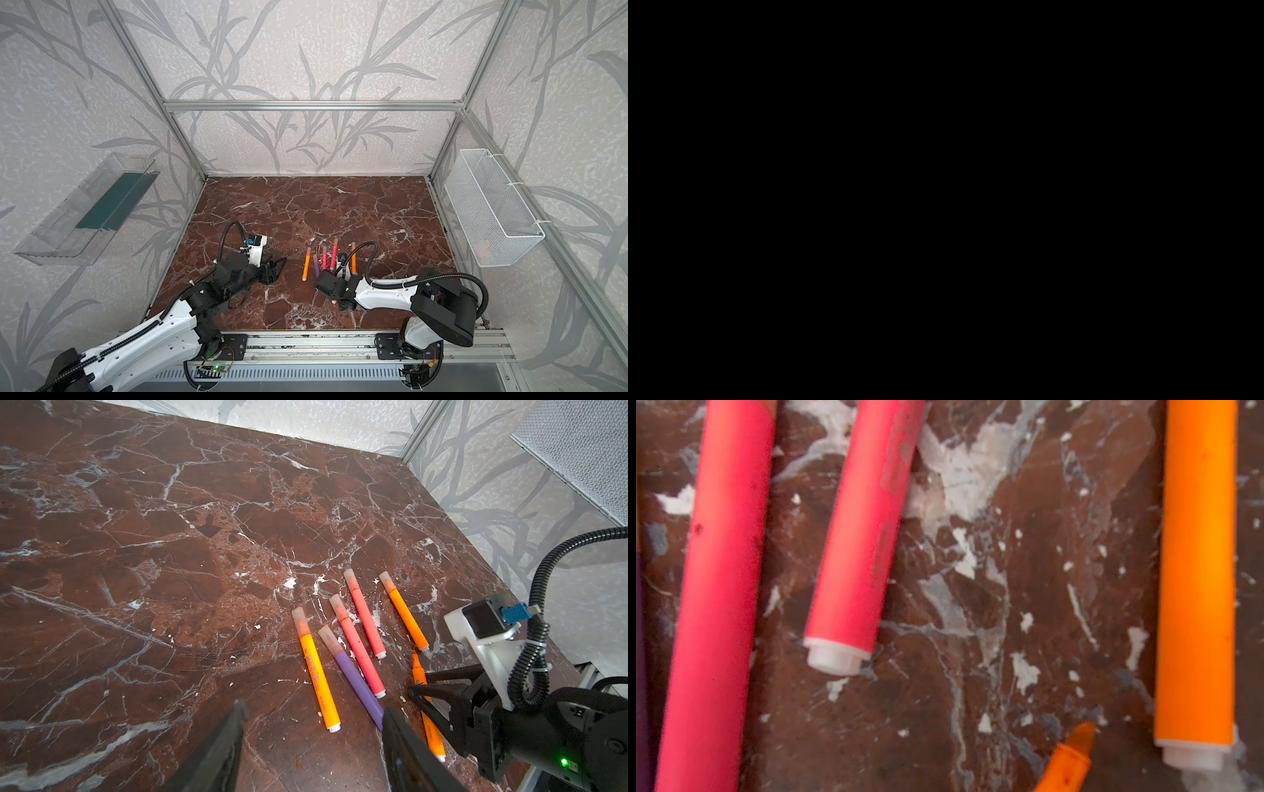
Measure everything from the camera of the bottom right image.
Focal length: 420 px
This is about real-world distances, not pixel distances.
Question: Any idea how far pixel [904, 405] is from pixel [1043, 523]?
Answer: The straight-line distance between pixel [904, 405] and pixel [1043, 523] is 1.7 in.

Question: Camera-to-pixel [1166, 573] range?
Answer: Pixel [1166, 573] sits 3.9 in from the camera.

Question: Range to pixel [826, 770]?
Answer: Looking through the camera, pixel [826, 770] is about 3.9 in away.

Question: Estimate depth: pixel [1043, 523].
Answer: In this image, the depth of pixel [1043, 523] is roughly 4.4 in.

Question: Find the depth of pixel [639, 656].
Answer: In this image, the depth of pixel [639, 656] is roughly 4.1 in.

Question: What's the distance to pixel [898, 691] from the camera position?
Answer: Looking through the camera, pixel [898, 691] is about 4.0 in away.

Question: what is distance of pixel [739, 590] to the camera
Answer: As far as I can tell, pixel [739, 590] is 4.0 in from the camera.

